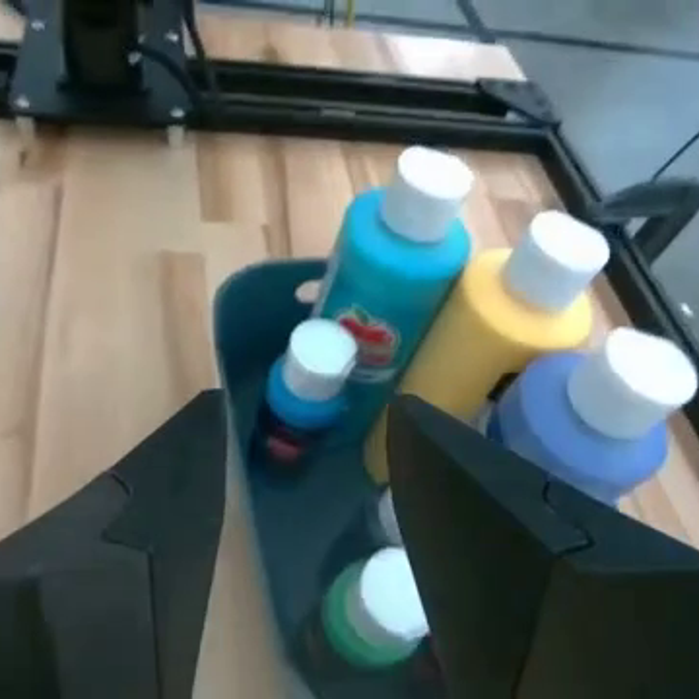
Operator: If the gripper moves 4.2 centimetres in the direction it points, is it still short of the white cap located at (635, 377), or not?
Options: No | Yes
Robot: Yes
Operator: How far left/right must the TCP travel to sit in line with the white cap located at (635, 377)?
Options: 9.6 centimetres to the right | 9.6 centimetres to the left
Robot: 9.6 centimetres to the right
